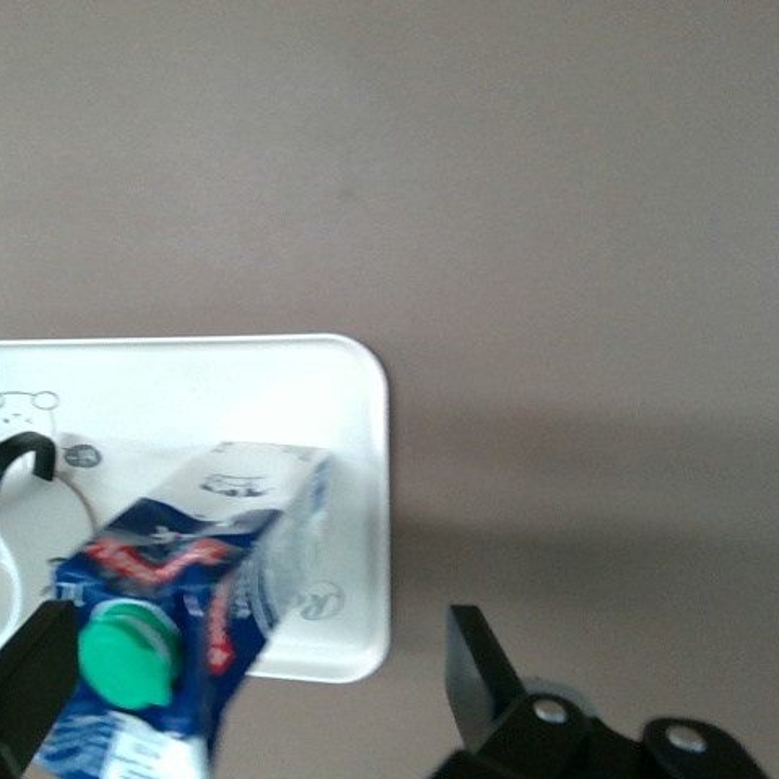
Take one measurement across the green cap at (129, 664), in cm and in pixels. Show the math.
Real size ≈ 3.3 cm
Edges: (129, 602), (129, 708)
Size in pixels = 708 − 602 = 106 px
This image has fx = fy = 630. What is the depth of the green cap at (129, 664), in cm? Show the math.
Depth = focal length × real size ÷ size in pixels = 630 × 3.3 ÷ 106 = 19.6 cm
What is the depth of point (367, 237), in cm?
36.1
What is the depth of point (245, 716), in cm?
42.6
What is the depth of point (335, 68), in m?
0.350
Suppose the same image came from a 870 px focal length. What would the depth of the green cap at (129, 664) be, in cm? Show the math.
Depth = focal length × real size ÷ size in pixels = 870 × 3.3 ÷ 106 = 27.1 cm
